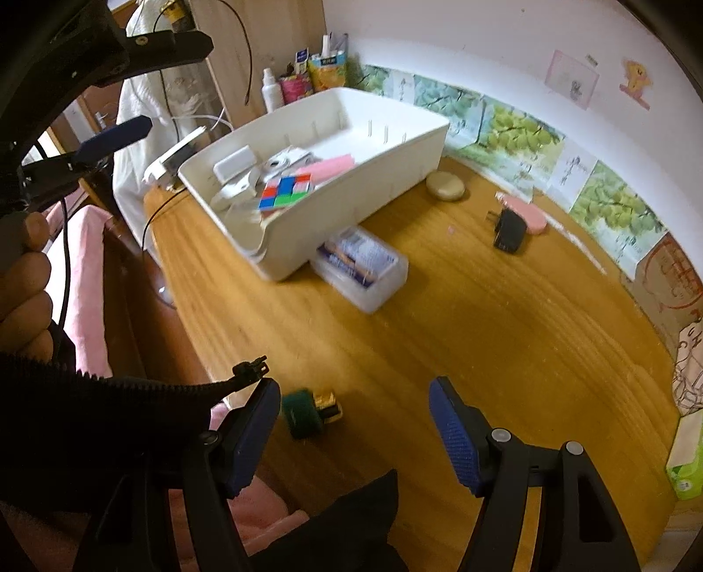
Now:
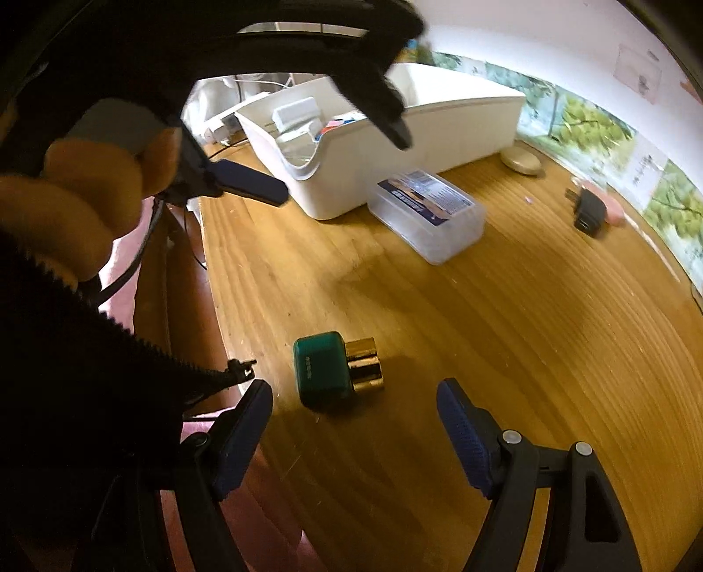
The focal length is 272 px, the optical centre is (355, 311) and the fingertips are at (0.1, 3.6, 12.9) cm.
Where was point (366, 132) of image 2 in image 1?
[302, 210]
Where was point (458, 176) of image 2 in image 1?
[385, 215]
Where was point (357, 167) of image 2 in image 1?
[298, 237]
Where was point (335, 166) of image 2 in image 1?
[280, 243]
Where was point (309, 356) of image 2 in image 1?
[291, 408]
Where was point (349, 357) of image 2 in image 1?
[316, 404]
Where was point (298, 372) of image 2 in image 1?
[286, 416]
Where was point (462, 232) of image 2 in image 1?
[388, 285]
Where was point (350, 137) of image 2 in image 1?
[290, 219]
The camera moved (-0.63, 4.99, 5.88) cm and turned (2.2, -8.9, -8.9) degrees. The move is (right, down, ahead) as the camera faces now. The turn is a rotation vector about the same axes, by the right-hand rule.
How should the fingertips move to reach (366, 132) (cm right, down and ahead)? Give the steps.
Same point in image 1: (302, 210)
Lens distortion: too large to triangulate
Depth by eye: about 17.4 cm
Right of the camera: about 0.8 cm
Down from the camera: about -13.6 cm
From the fingertips = (right, down, depth) - fingertips = (0.8, -13.6, 17.4) - (0.1, 3.6, 12.9) = (0.7, -17.2, 4.5) cm
Between the fingers? no
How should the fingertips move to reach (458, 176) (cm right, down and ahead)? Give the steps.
Same point in image 1: (385, 215)
Lens distortion: too large to triangulate
Depth by eye: about 24.4 cm
Right of the camera: about 10.7 cm
Down from the camera: about -14.1 cm
From the fingertips = (right, down, depth) - fingertips = (10.7, -14.1, 24.4) - (0.1, 3.6, 12.9) = (10.6, -17.7, 11.5) cm
Between the fingers? no
